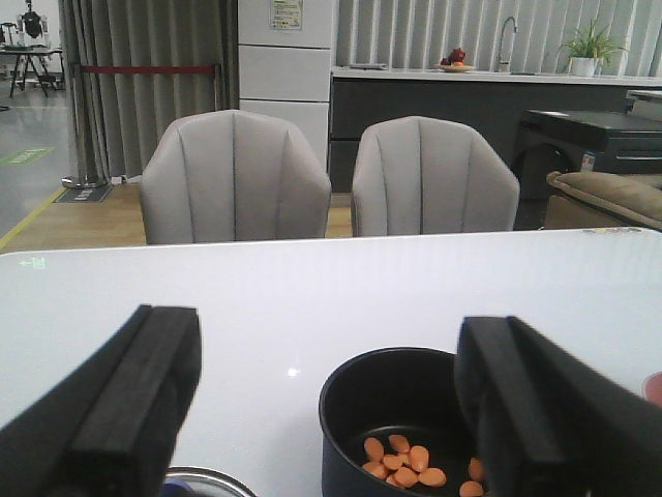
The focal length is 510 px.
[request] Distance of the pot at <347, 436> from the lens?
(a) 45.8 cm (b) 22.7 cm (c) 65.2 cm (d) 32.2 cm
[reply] a
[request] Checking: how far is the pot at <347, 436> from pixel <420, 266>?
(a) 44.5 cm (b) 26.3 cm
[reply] a
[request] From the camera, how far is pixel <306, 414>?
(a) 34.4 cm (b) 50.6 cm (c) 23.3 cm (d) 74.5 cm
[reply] b
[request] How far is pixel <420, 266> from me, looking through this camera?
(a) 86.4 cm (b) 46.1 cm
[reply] a
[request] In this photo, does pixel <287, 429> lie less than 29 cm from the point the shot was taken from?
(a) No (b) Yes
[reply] a
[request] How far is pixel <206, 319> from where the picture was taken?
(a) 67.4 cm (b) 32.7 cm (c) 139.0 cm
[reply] a
